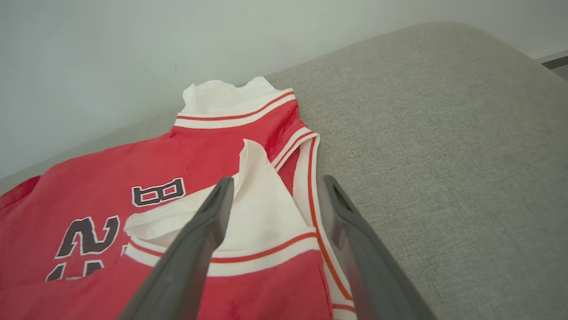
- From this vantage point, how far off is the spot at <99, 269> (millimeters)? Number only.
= 194
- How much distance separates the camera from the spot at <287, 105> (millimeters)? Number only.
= 229
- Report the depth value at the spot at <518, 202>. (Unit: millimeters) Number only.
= 146
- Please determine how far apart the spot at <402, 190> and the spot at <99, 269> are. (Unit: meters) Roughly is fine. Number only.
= 0.27
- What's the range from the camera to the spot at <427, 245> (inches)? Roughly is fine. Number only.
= 6
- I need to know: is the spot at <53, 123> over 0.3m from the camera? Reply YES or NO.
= YES
